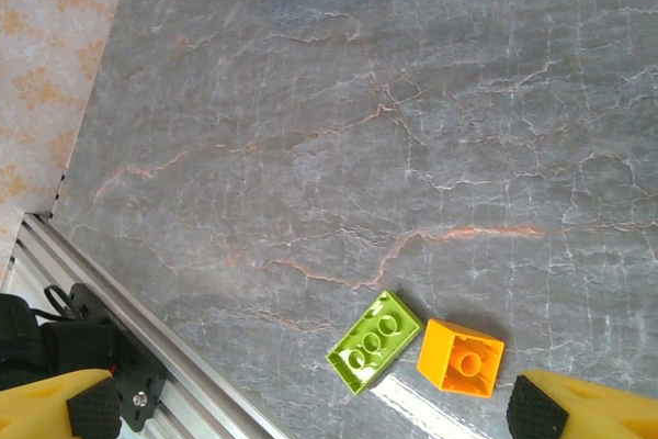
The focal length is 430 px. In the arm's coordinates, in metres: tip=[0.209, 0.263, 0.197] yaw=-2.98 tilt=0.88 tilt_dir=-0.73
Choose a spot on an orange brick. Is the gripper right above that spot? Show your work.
Orange brick: pixel (458, 357)
Spot straight below the gripper: (510, 341)
Offset right in the picture: about -0.022 m
Offset up in the picture: about -0.008 m
Picture right, in the arm's axes = (cos(yaw), sin(yaw)) = (cos(-2.98), sin(-2.98)) = (-0.987, -0.161)
Picture up, in the arm's axes = (-sin(yaw), cos(yaw)) = (0.161, -0.987)
Move = offset right * picture right + offset up * picture up = -0.022 * (-0.987, -0.161) + (-0.008) * (0.161, -0.987) = (0.020, 0.011) m
New position = tip + move = (0.209, 0.263) + (0.020, 0.011) = (0.229, 0.274) m
Distance to move = sqrt(0.020^2 + 0.011^2) = 0.023 m
Lined up (within 0.02 m)? 0.023 >= 0.02, so no
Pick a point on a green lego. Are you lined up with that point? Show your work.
Green lego: pixel (388, 325)
Spot straight below the gripper: (510, 341)
Offset right in the picture: about -0.069 m
Offset up in the picture: about 0.008 m
Picture right, in the arm's axes = (cos(yaw), sin(yaw)) = (cos(-2.98), sin(-2.98)) = (-0.987, -0.161)
Picture up, in the arm's axes = (-sin(yaw), cos(yaw)) = (0.161, -0.987)
Move = offset right * picture right + offset up * picture up = -0.069 * (-0.987, -0.161) + 0.008 * (0.161, -0.987) = (0.069, 0.003) m
New position = tip + move = (0.209, 0.263) + (0.069, 0.003) = (0.278, 0.266) m
Distance to move = sqrt(0.069^2 + 0.003^2) = 0.069 m
Lined up (within 0.02 m)? 0.069 >= 0.02, so no
